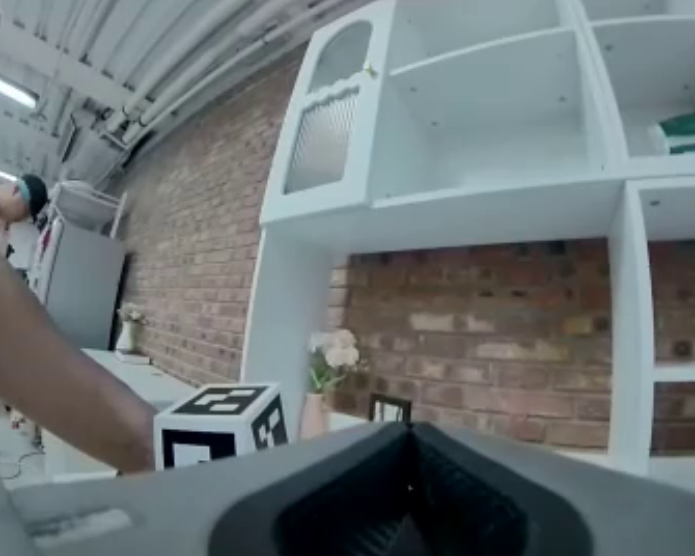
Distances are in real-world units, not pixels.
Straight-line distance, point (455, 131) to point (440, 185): 16.2 cm.
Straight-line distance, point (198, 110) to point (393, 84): 239.2 cm.
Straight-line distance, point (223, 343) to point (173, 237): 98.4 cm.
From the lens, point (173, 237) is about 193.4 cm away.
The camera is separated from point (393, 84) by 63.5 cm.
